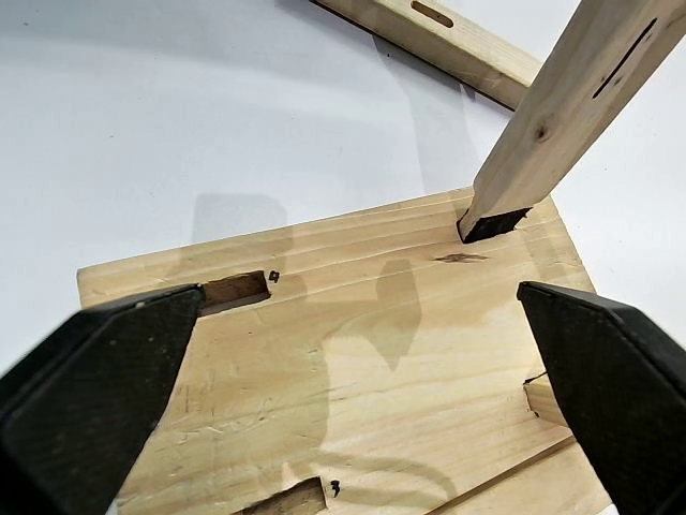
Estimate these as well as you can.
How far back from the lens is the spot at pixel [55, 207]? 6.2 inches from the camera.
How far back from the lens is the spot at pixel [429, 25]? 8.5 inches from the camera.
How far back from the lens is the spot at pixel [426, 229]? 6.2 inches from the camera.
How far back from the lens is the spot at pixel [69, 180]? 6.4 inches from the camera.
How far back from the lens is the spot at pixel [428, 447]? 5.0 inches from the camera.
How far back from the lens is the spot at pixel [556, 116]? 4.1 inches from the camera.
